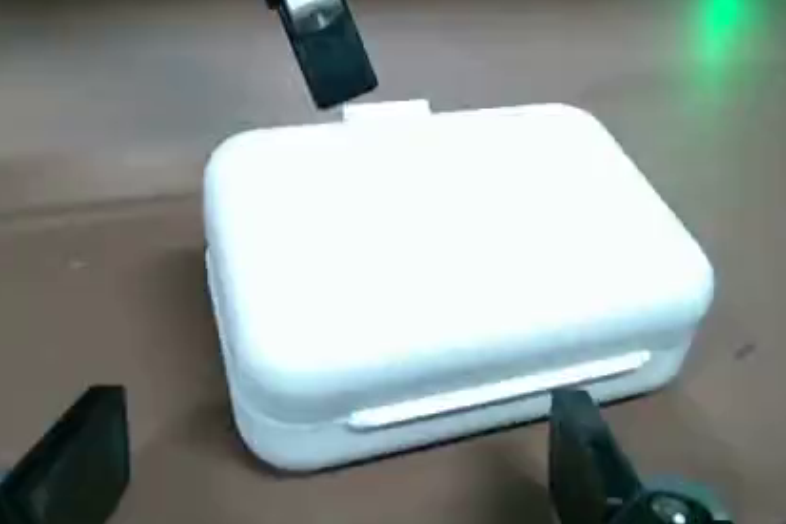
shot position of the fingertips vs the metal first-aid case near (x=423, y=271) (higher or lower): lower
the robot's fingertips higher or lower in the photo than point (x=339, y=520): higher
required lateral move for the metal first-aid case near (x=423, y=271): right
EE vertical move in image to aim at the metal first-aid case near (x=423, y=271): up
